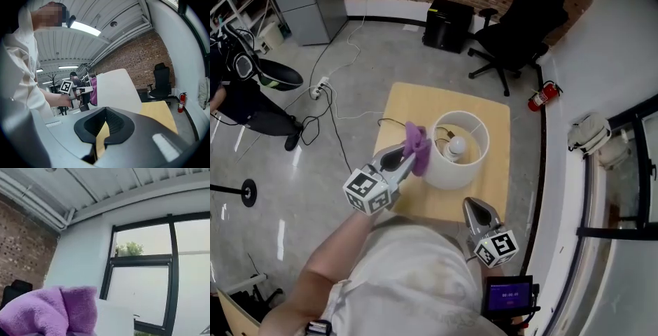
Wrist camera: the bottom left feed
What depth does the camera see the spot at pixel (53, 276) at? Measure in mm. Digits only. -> 1992
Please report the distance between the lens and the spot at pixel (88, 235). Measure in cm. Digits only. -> 212.1
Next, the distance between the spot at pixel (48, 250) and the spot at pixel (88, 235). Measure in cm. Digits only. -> 87.3
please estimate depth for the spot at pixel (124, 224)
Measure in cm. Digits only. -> 223.7
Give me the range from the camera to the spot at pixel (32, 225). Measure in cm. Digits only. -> 195.7
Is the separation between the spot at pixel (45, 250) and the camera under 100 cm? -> no
